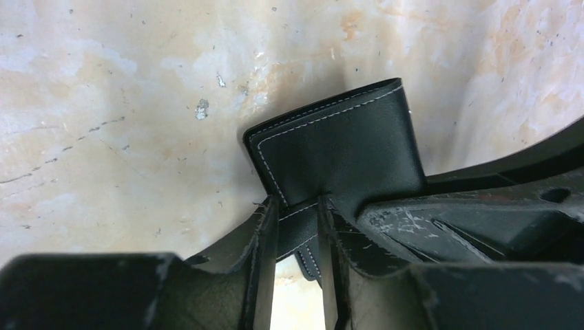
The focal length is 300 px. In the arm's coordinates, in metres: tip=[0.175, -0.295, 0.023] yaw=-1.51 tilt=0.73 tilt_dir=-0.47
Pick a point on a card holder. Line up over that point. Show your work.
Card holder: pixel (337, 148)
Where the gripper would land: (296, 203)
Error right in the picture ≈ 0.015 m
Error up in the picture ≈ 0.030 m
Picture right, in the arm's axes = (cos(yaw), sin(yaw)) = (cos(-1.51), sin(-1.51)) = (0.061, -0.998)
Picture up, in the arm's axes = (-sin(yaw), cos(yaw)) = (0.998, 0.061)
Move = error right × picture right + error up × picture up = 0.015 × (0.061, -0.998) + 0.030 × (0.998, 0.061) = (0.031, -0.013) m
New position = tip + move = (0.175, -0.295) + (0.031, -0.013) = (0.206, -0.308) m
Length of the move = √(0.031² + (-0.013)²) = 0.034 m
Lined up before the move (within 0.02 m)? 0.034 ≥ 0.02, so no
